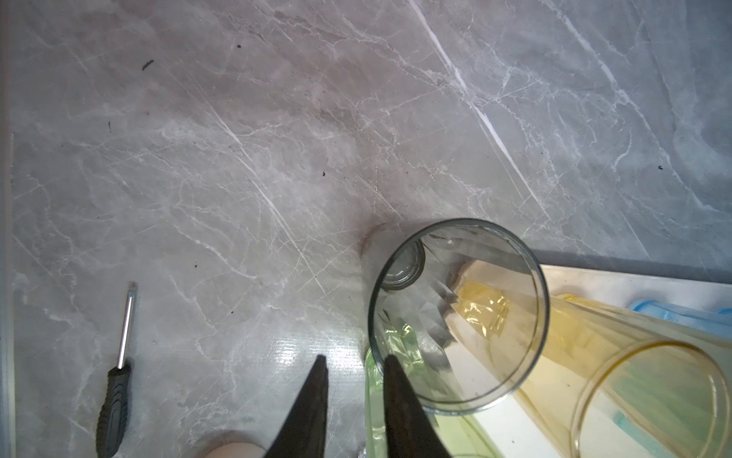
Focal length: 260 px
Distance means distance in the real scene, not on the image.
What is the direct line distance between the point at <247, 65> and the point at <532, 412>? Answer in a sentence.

As the crow flies, the point at <247, 65> to the point at <532, 412> is 31.5 centimeters.

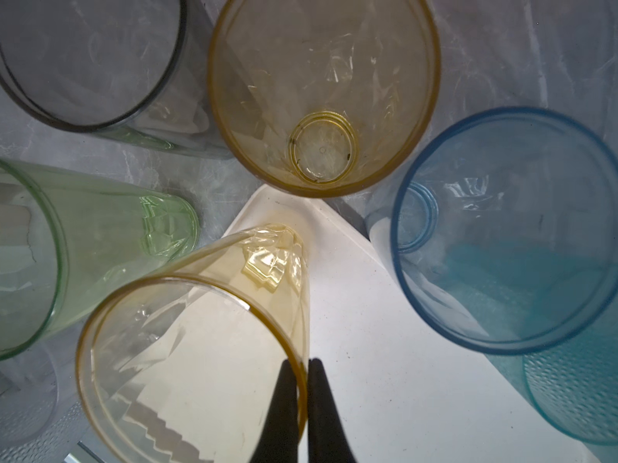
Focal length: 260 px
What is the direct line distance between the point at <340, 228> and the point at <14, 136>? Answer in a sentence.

As the crow flies, the point at <340, 228> to the point at <14, 136> is 32.3 centimeters.

